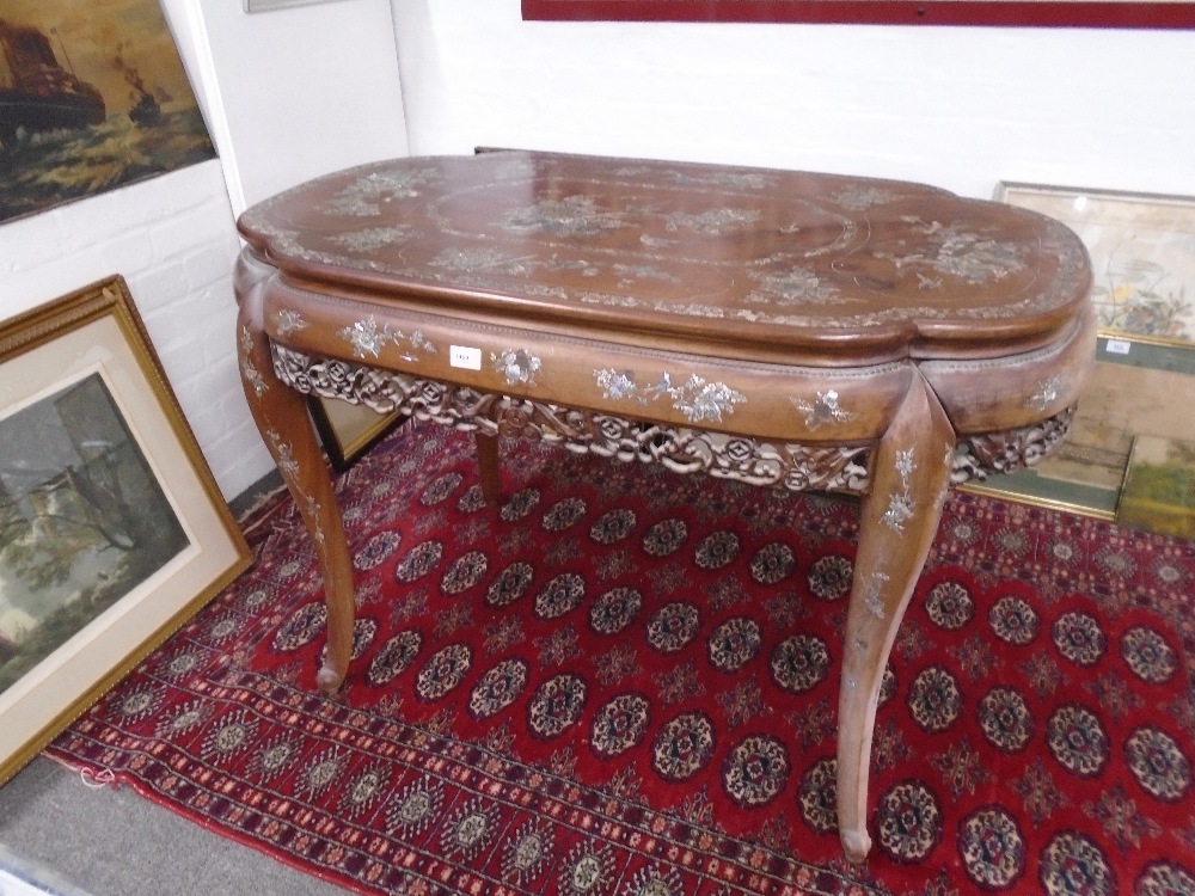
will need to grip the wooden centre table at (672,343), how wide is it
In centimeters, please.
120.3
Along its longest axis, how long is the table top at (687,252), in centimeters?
127.9
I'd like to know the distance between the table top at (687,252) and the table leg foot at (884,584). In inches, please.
22.4
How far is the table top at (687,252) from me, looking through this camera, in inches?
63.1
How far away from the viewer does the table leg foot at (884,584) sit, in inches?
57.0
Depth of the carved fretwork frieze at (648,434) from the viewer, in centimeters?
145.9
